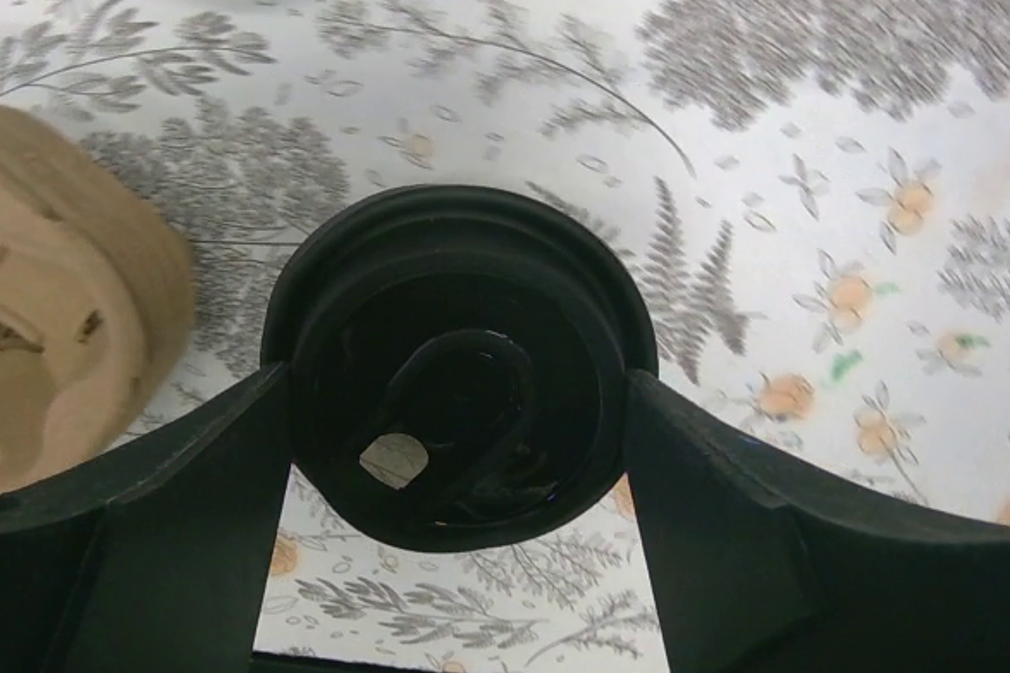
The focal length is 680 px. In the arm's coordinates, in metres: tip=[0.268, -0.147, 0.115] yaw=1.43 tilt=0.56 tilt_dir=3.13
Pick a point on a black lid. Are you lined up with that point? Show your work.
Black lid: at (460, 319)
Where the gripper would land: (457, 385)
Gap right in the image ≈ 0.001 m
Gap up in the image ≈ 0.018 m
Image right, in the arm's axes = (cos(yaw), sin(yaw)) = (cos(1.43), sin(1.43)) = (0.140, 0.990)
Image up, in the arm's axes = (-sin(yaw), cos(yaw)) = (-0.990, 0.140)
Move = gap right × image right + gap up × image up = 0.001 × (0.140, 0.990) + 0.018 × (-0.990, 0.140) = (-0.018, 0.004) m
New position = tip + move = (0.268, -0.147) + (-0.018, 0.004) = (0.250, -0.143) m
Distance to move = √((-0.018)² + 0.004²) = 0.018 m
Lined up (within 0.02 m)? 0.018 < 0.02, so yes
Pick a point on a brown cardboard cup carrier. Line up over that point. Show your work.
Brown cardboard cup carrier: at (81, 319)
Where the gripper would land: (457, 385)
Gap right in the image ≈ -0.135 m
Gap up in the image ≈ -0.013 m (as if seen from straight overhead; perspective puts the point's pixel above the landing spot)
Image right, in the arm's axes = (cos(yaw), sin(yaw)) = (cos(1.43), sin(1.43)) = (0.140, 0.990)
Image up, in the arm's axes = (-sin(yaw), cos(yaw)) = (-0.990, 0.140)
Move = gap right × image right + gap up × image up = -0.135 × (0.140, 0.990) + (-0.013) × (-0.990, 0.140) = (-0.006, -0.135) m
New position = tip + move = (0.268, -0.147) + (-0.006, -0.135) = (0.262, -0.282) m
Distance to move = √((-0.006)² + (-0.135)²) = 0.135 m
Already lined up (within 0.02 m)? 0.135 ≥ 0.02, so no
